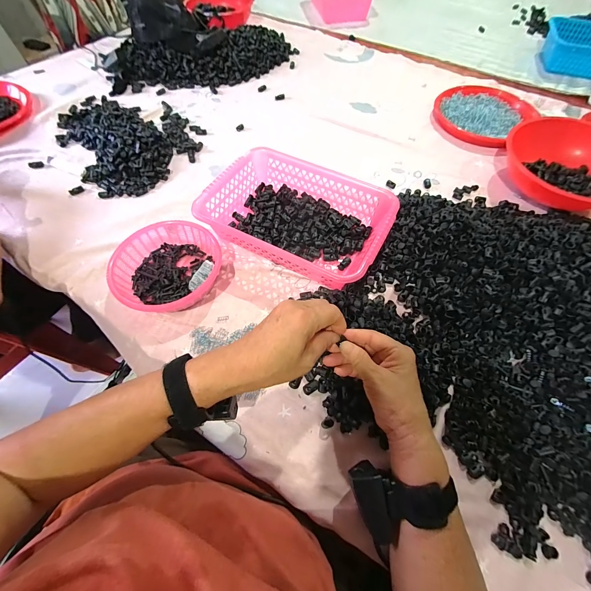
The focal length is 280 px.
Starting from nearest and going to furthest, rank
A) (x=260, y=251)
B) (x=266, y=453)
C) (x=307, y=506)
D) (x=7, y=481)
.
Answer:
(x=7, y=481) → (x=307, y=506) → (x=266, y=453) → (x=260, y=251)

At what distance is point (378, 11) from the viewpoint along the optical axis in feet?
3.652

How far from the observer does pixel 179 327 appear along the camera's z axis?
433 mm

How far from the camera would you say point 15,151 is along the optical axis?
2.106ft

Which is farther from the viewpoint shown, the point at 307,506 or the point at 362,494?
the point at 307,506

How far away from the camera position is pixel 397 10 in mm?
1133

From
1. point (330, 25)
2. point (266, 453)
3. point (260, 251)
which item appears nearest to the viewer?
point (266, 453)

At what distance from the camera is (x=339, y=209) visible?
0.541 metres

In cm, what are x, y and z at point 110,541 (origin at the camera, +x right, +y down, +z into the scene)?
(-13.8, 18.3, 20.6)

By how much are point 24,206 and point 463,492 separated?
34.95 inches

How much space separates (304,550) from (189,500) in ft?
0.409

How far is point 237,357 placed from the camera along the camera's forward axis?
260 millimetres

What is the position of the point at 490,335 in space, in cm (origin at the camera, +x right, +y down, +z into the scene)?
(28.9, 5.9, 41.0)

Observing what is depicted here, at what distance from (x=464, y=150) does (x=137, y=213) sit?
757 mm

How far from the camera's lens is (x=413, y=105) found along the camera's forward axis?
76.1 cm

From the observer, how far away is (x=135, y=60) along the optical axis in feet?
2.686

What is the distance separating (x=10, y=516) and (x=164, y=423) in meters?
0.110

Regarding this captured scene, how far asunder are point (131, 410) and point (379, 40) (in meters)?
1.378

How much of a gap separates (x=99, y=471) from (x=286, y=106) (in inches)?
34.01

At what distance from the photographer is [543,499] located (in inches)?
12.36

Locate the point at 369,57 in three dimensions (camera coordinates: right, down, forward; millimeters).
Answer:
(241, -777, 901)

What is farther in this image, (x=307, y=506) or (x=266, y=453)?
(x=266, y=453)
